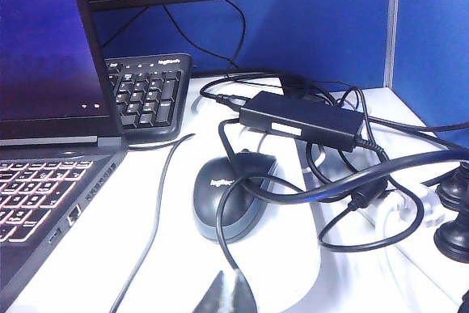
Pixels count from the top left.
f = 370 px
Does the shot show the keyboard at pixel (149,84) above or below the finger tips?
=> In the shot, the keyboard at pixel (149,84) is above the finger tips.
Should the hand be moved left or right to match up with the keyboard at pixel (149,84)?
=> It's left for the keyboard at pixel (149,84).
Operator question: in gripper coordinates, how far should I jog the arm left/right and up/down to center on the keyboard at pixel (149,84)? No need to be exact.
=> Move the gripper 6in left and 4in down.
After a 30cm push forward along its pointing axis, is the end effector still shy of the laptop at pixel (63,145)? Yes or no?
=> No
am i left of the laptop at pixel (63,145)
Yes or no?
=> No
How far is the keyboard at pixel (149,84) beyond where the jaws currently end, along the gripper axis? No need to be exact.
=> 14in more.
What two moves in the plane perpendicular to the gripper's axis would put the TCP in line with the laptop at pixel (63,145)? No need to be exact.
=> Move the gripper 8in left and 5in down.
